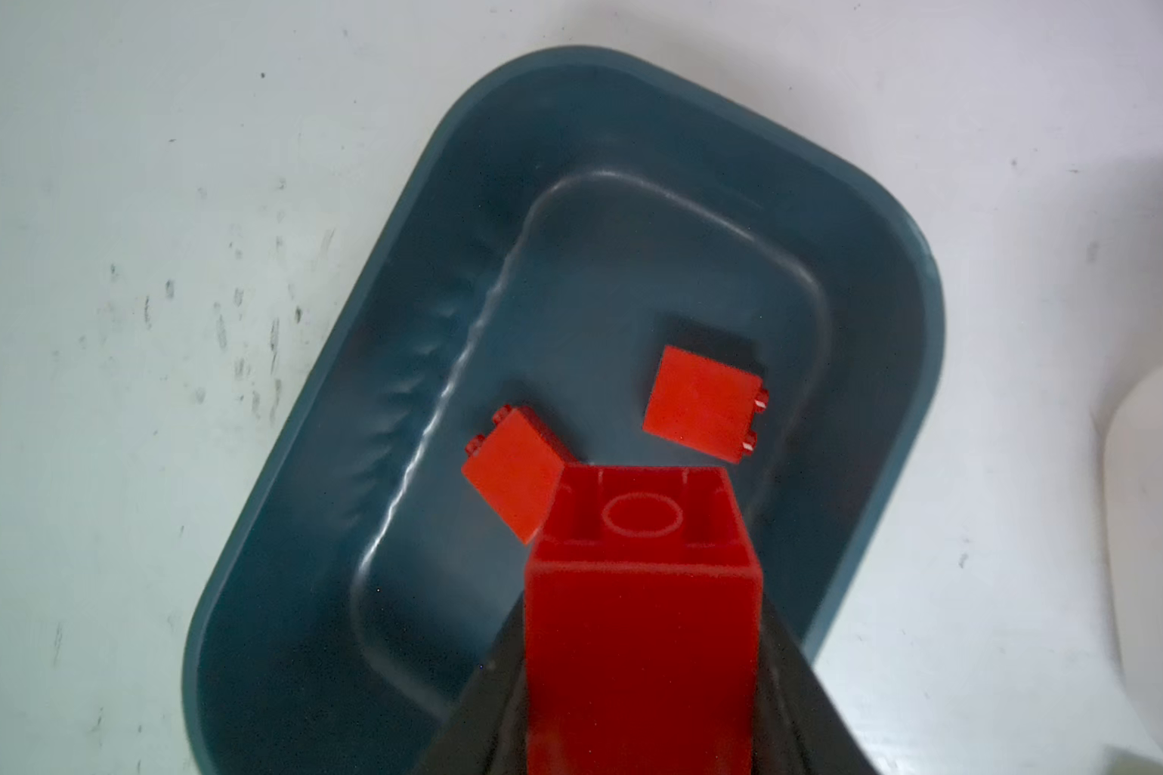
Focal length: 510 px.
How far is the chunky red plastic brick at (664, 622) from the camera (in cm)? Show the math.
Physical span ≈ 3.2 cm
Edge pixels: (524, 622), (758, 622)
Span in pixels = 758 - 524 = 234 px
Depth = focal length * physical span / span in pixels = 510 * 3.2 / 234 = 7.0 cm
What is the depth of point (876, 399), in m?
0.157
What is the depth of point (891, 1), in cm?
21.4
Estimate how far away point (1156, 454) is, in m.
0.164
